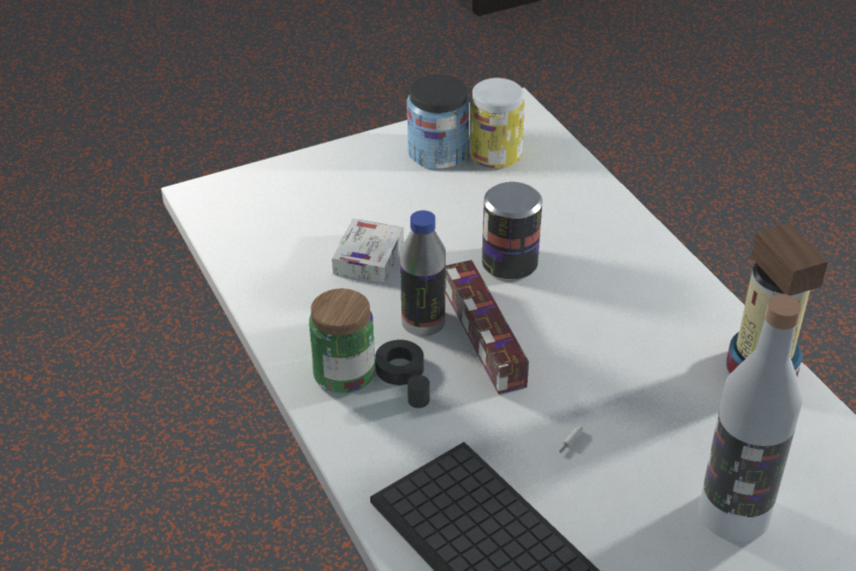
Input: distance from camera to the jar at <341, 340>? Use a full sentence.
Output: The camera sees the jar at <341, 340> at a depth of 1.47m.
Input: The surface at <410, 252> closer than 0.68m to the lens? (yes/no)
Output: no
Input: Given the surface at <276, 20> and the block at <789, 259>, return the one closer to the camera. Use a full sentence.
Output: Of the surface at <276, 20> and the block at <789, 259>, the camera is closer to the block at <789, 259>.
